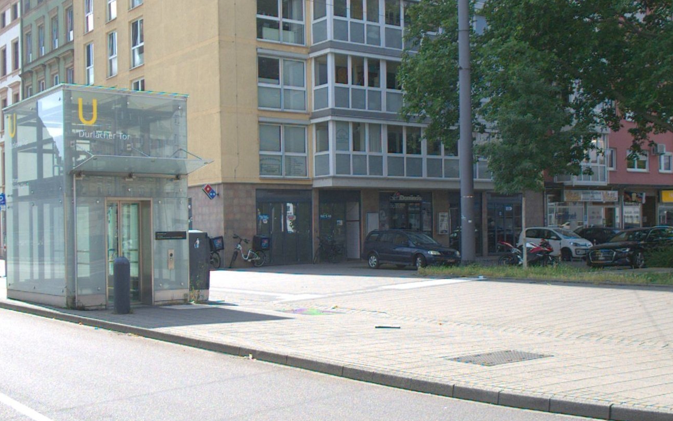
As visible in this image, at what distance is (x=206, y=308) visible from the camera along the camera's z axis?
55.9 feet

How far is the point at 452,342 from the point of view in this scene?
1177cm

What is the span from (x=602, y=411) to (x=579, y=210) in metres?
42.7

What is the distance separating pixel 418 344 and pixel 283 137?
2458 cm

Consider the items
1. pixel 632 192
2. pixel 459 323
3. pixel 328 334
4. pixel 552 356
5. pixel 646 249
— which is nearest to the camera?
pixel 552 356

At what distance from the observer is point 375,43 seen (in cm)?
3682

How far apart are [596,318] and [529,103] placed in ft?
35.5

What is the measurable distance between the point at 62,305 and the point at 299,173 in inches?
804

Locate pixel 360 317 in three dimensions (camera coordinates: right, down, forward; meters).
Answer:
(0.43, 1.88, 15.51)

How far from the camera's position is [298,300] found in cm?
1883

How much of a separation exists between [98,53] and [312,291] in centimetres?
2683

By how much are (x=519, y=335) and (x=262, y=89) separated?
2380cm

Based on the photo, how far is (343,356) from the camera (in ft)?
33.8

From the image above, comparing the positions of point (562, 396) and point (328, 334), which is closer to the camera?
point (562, 396)

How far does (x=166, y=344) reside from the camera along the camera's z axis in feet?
39.8

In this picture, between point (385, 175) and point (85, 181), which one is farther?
point (385, 175)

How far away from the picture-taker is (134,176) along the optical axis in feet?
55.4

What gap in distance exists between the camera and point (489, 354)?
10476 millimetres

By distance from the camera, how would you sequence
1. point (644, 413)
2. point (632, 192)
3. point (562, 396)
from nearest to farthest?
point (644, 413) → point (562, 396) → point (632, 192)

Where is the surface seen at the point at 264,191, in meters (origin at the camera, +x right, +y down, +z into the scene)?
(-3.00, -0.76, 34.73)

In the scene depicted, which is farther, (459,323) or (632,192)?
(632,192)

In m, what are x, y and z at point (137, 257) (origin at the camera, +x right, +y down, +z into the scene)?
(-4.28, 0.95, 17.73)

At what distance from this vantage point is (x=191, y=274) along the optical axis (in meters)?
18.2
